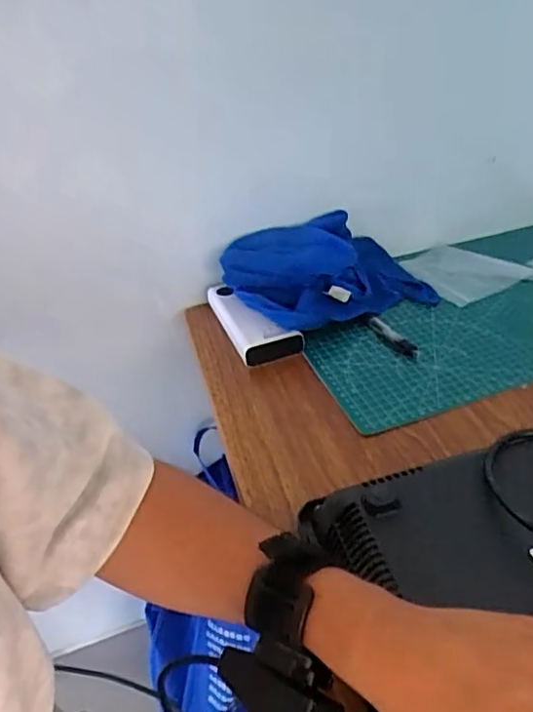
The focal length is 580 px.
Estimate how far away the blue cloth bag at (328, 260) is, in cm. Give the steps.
Edge pixels: (221, 257), (439, 301)
Physical span ~ 26.0 cm
Apparent span = sqrt((439 - 221)**2 + (301 - 257)**2) = 222 px
Distance from the camera = focal length * physical span / apparent span = 580 * 26.0 / 222 = 67.9 cm
